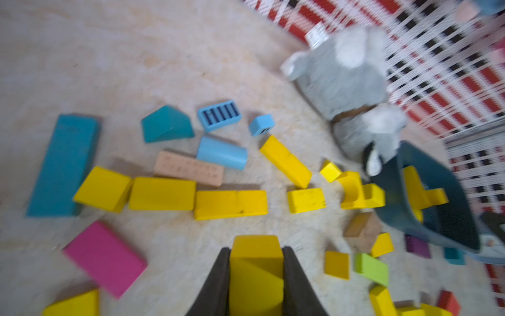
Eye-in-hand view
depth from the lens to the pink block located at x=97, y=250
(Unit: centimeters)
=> Around 15 cm
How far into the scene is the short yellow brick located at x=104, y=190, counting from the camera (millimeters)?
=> Around 154 mm
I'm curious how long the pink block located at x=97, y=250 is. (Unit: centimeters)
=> Around 6 cm
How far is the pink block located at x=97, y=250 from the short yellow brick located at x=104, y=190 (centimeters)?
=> Around 5 cm
